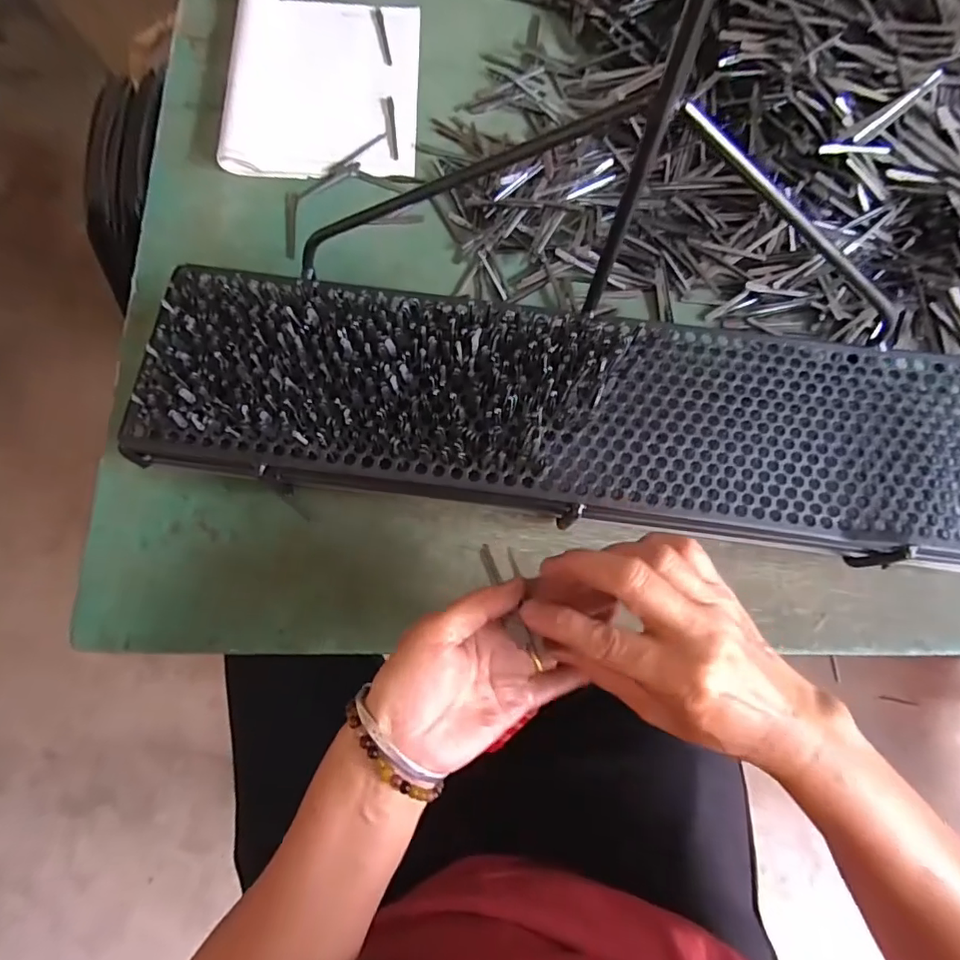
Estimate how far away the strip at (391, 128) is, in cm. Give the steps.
Edge pixels: (387, 97), (394, 160)
Physical size ≈ 5.9 cm
Size in pixels = √((394 - 387)² + (160 - 97)²) = 63 px
Focal length ≈ 530 px
Distance = focal length × physical size / size in pixels = 530 × 5.9 / 63 = 49.6 cm
